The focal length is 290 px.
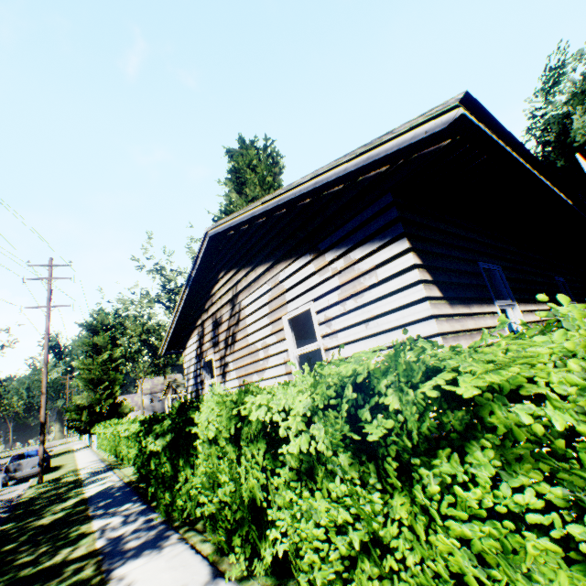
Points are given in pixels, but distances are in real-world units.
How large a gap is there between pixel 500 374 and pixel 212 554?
4.77m

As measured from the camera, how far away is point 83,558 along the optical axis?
16.5 feet

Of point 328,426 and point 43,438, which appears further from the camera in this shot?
point 43,438

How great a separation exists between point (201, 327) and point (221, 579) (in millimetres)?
7156

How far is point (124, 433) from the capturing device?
1424 centimetres

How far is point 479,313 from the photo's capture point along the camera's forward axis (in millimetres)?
4414

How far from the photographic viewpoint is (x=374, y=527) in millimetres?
2074

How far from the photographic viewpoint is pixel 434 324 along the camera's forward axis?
3.59m

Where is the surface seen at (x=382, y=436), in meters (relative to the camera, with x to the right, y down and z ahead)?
(0.84, 1.35, 2.76)

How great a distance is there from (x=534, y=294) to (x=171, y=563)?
27.5 ft

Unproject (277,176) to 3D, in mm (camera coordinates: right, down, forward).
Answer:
(-1122, -8672, 21766)

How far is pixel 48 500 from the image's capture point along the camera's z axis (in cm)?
1005

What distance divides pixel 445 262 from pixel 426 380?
9.61 ft

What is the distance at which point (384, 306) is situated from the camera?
4.18 m

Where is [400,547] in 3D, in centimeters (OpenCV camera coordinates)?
(70, 166, 191)

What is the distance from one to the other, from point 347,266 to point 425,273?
48.8 inches

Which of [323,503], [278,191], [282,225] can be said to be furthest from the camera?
[282,225]

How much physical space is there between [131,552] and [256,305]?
4.94 m

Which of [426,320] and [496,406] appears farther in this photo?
[426,320]

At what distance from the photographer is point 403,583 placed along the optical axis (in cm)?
181

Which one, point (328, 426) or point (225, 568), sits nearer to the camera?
point (328, 426)

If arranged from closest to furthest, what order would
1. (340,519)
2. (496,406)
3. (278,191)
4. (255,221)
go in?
(496,406) → (340,519) → (278,191) → (255,221)

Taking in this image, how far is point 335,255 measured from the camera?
16.3 feet
